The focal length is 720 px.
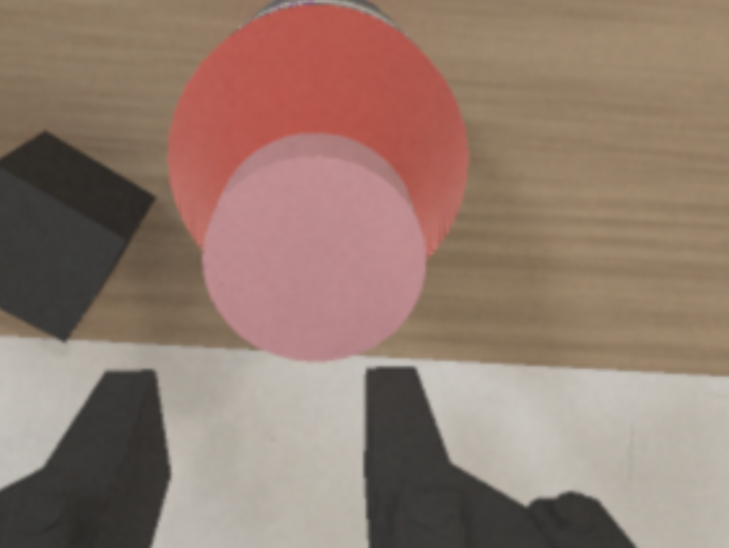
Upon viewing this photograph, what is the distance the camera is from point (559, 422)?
0.30m

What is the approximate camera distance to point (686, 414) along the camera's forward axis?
303 millimetres

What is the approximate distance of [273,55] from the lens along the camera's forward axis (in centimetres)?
12.1

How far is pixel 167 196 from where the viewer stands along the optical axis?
25.2 centimetres

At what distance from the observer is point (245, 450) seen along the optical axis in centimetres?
30.0

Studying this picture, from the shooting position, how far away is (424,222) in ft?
0.41

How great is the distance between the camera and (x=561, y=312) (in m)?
0.28

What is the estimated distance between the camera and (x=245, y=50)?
0.409 feet

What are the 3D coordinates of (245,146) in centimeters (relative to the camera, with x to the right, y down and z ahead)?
(-1.9, -2.0, 11.1)
